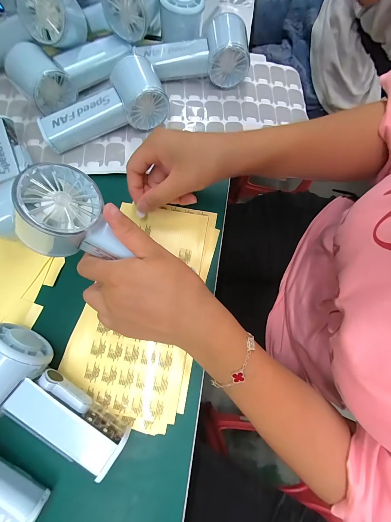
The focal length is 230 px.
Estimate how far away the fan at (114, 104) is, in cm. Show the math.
Opposite edges: (44, 140), (159, 80)
Actual size ≈ 15.8 cm
Size in the image = √((159 - 44)² + (140 - 80)²) = 130 px
Depth = focal length × actual size / size in the image = 230 × 15.8 / 130 = 28.0 cm
